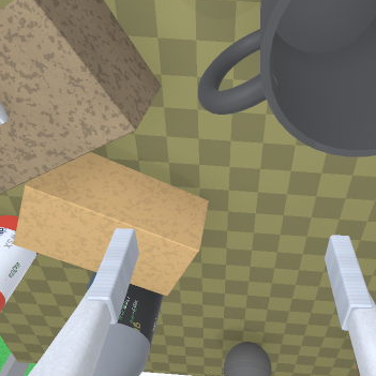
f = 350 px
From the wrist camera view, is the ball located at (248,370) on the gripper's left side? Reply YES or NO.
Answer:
NO
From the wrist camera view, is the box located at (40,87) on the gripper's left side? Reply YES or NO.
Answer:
YES
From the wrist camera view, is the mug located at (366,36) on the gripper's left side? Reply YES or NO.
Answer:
NO
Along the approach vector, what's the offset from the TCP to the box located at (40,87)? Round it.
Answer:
Approximately 9 cm.
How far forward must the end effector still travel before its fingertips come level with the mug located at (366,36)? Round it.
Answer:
Close to 13 cm.
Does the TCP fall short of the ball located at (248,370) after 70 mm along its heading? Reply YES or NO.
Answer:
YES
